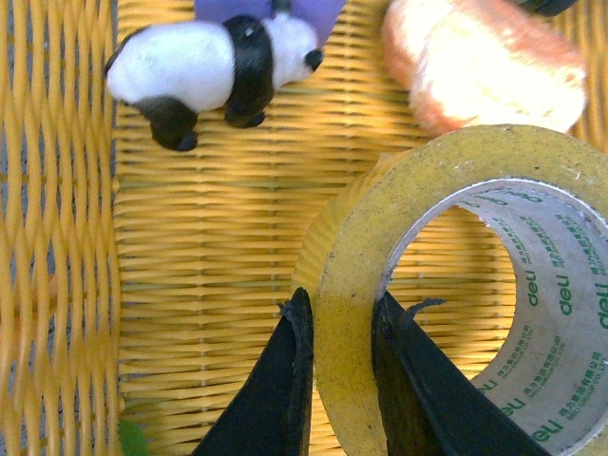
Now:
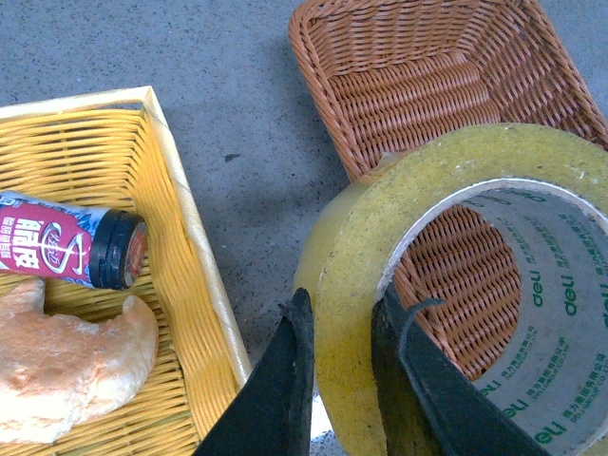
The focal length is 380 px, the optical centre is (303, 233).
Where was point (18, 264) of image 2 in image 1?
out of view
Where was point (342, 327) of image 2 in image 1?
moved
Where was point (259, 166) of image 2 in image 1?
out of view
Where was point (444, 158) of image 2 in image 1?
moved
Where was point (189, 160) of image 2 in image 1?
out of view
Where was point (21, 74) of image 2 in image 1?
out of view
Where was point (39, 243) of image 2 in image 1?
out of view
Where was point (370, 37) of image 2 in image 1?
out of view
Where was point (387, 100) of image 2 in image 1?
out of view
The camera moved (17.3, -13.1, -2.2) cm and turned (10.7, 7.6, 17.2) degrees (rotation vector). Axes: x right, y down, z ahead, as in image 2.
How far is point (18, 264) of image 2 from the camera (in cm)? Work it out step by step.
Same point in image 1: out of view, so can't triangulate
Depth by eye ~ 20.7 cm
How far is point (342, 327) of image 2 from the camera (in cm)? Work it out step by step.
Same point in image 1: it moved, so can't triangulate
Depth by eye ~ 9.4 cm
